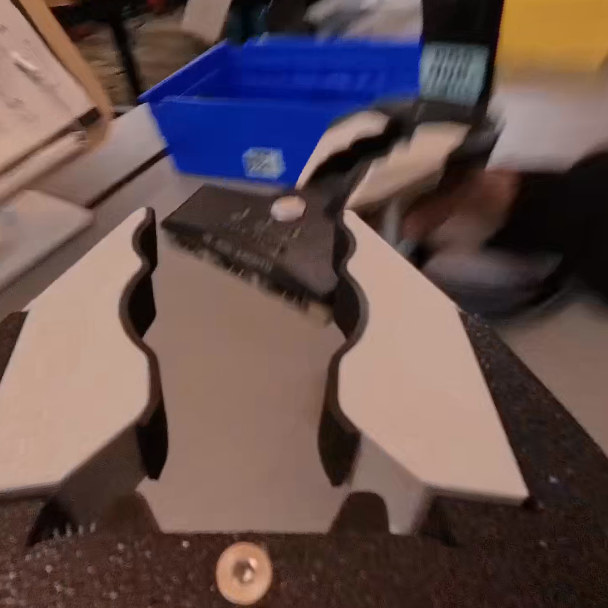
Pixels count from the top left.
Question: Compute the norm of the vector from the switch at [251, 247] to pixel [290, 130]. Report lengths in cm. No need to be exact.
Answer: 31 cm

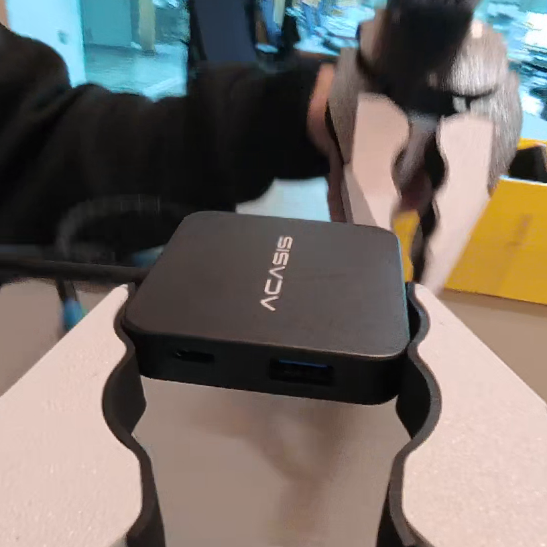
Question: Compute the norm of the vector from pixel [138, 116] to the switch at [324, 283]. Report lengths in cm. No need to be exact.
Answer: 32 cm

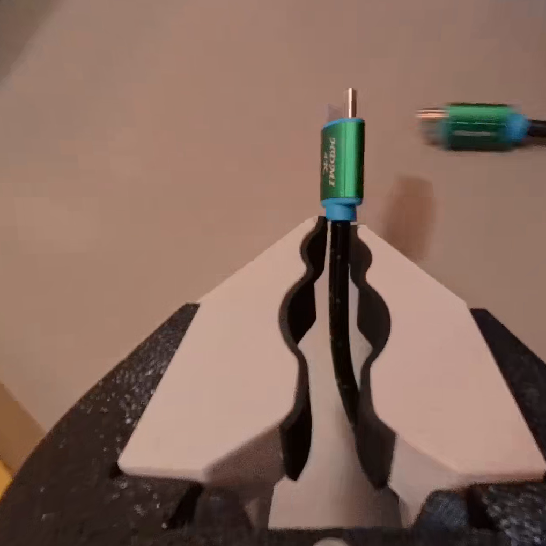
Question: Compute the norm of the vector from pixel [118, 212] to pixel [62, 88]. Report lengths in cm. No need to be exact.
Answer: 11 cm

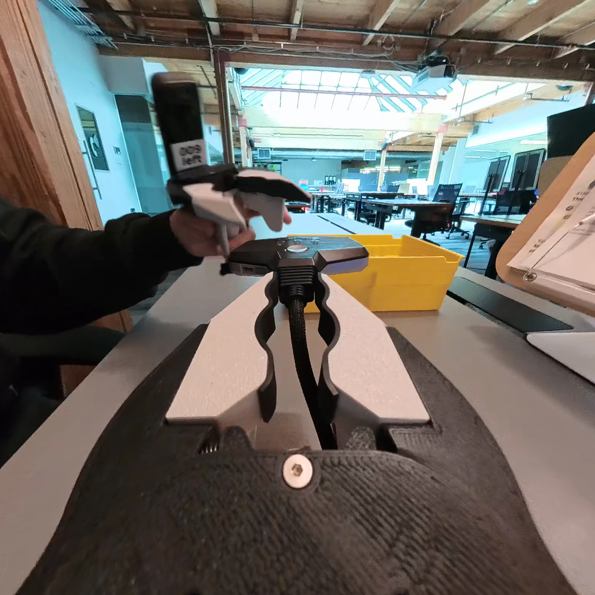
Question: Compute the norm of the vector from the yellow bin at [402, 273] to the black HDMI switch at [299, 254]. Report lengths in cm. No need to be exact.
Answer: 30 cm

